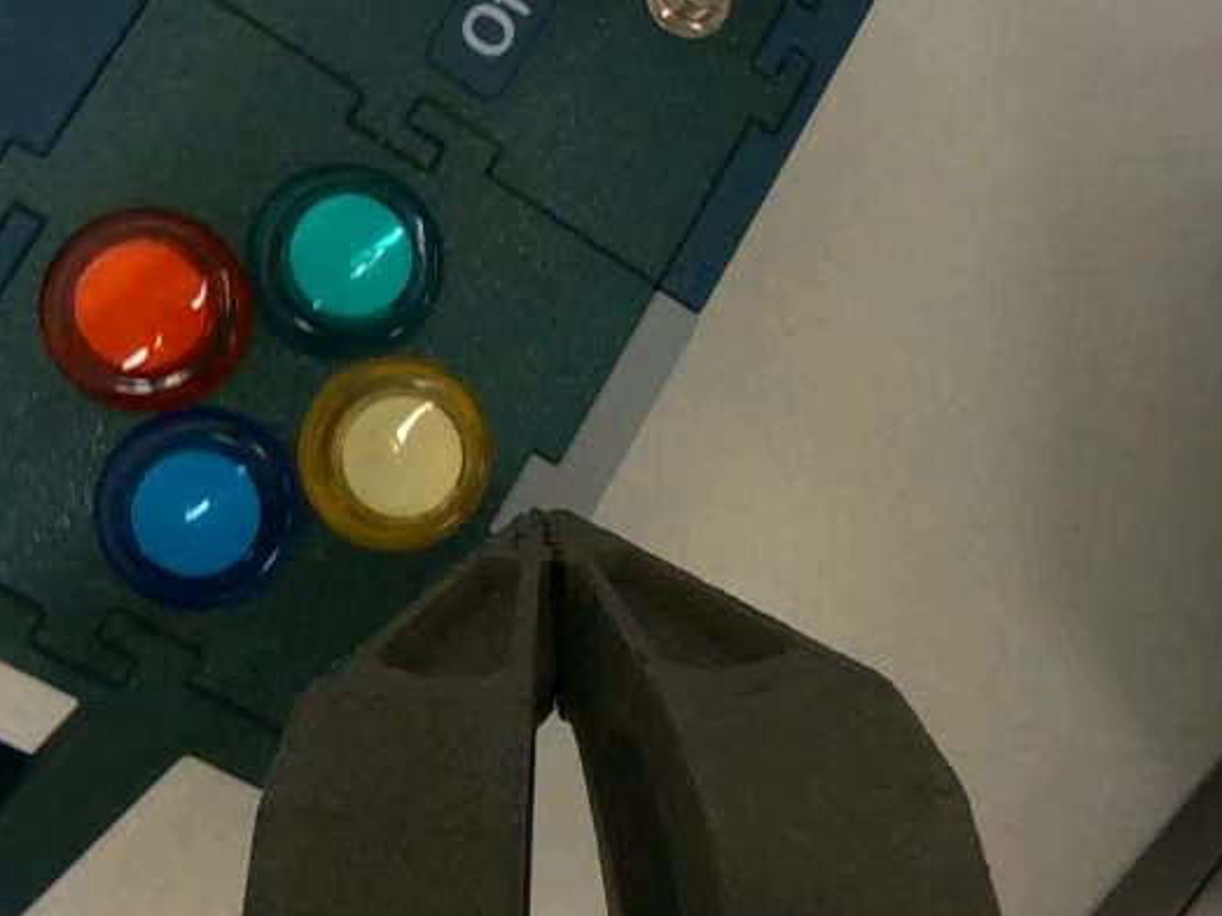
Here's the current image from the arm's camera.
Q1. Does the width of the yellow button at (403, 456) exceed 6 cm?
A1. No.

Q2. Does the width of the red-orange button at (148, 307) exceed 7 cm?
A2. No.

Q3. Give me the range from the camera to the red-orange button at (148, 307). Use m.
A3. Around 0.157 m.

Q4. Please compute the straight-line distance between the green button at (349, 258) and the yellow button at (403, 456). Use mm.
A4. Around 34 mm.

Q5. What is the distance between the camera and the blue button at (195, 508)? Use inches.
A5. Around 6.2 in.

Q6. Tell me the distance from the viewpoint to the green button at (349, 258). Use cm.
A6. Around 16.3 cm.

